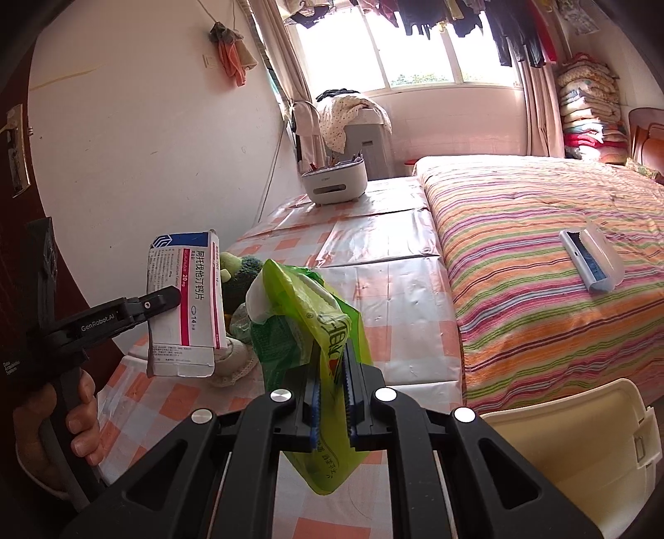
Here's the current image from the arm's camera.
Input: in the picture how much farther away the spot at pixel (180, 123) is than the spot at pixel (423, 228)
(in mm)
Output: 195mm more distance.
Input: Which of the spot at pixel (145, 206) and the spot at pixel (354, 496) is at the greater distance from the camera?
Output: That would be the spot at pixel (145, 206).
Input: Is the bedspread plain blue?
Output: No, it has multicoloured stripes.
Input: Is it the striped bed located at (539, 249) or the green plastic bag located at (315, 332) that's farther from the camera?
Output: Looks like the striped bed.
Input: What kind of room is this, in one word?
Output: Bedroom
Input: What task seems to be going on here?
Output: Someone seems to be using hand-held grippers to pick up and clear away packaging, such as a bag and a box.
